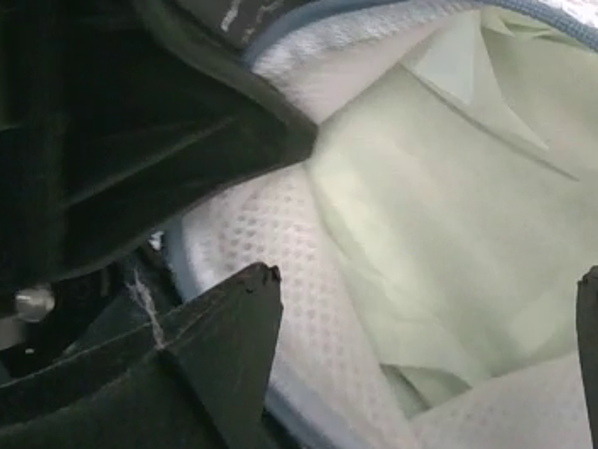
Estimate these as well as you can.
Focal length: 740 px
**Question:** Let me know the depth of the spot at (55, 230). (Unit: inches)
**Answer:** 6.2 in

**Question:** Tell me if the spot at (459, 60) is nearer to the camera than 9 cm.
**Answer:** no

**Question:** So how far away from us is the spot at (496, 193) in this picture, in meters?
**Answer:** 0.216 m

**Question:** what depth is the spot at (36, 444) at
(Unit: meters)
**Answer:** 0.071 m

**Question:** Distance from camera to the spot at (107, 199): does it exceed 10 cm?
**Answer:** yes

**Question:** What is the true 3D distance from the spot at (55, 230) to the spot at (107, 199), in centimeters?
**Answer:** 2.3 cm

